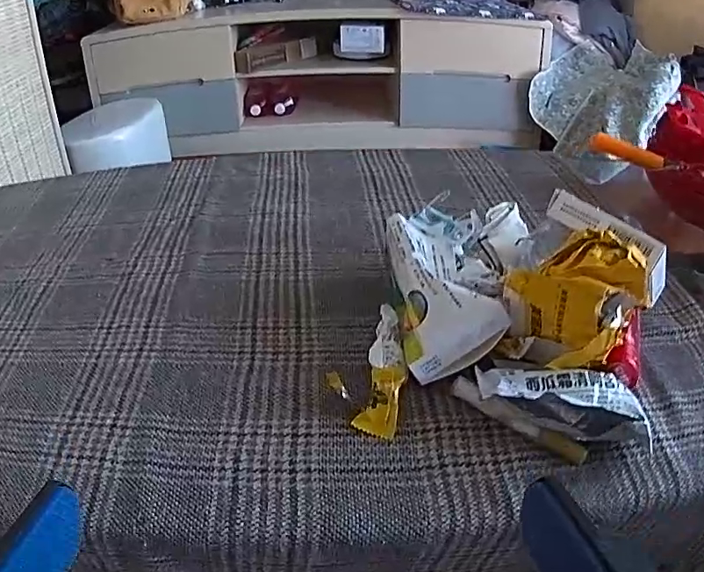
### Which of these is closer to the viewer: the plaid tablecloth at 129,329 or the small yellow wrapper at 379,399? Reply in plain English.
Out of the plaid tablecloth at 129,329 and the small yellow wrapper at 379,399, closest to the camera is the small yellow wrapper.

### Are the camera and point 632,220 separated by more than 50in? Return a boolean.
False

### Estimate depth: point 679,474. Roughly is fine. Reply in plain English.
From the viewpoint of this photo, point 679,474 is 0.29m away.

